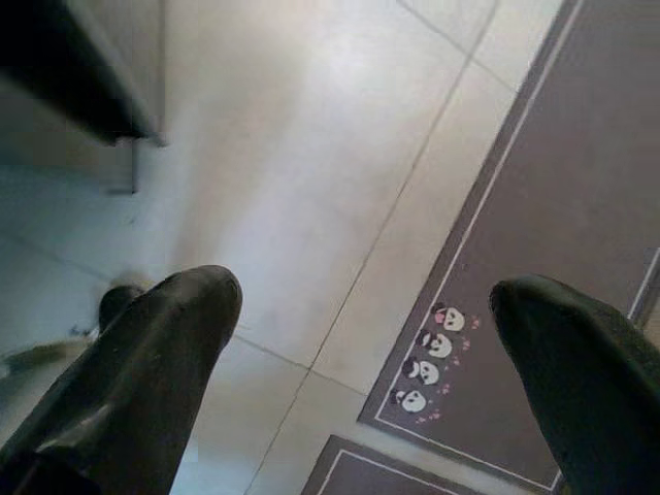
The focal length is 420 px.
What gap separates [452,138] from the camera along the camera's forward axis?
27.02 inches

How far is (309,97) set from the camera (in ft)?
2.054

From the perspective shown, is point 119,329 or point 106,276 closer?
point 119,329

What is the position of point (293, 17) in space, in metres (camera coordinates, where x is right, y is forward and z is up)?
(-0.053, 0.608, 0.329)

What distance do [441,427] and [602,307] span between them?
29.05 inches

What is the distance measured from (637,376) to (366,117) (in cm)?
62.5

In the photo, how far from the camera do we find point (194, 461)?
2.123 feet

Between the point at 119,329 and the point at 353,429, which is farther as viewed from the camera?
the point at 353,429

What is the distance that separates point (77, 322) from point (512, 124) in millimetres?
735

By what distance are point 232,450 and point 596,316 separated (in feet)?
2.264

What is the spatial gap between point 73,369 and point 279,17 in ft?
2.109

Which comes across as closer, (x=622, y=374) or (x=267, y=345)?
(x=622, y=374)

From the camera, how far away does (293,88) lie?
2.029 ft

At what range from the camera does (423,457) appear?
0.727 m

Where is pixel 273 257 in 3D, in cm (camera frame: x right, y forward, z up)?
(-8.5, 63.6, -2.2)

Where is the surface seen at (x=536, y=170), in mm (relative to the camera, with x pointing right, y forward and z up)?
(361, 729, 126)

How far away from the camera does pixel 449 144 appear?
68.6cm

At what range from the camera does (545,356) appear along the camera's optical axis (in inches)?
3.26

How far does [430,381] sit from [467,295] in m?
0.159

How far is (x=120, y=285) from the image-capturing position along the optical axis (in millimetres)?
583

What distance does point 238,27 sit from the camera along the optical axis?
0.591m
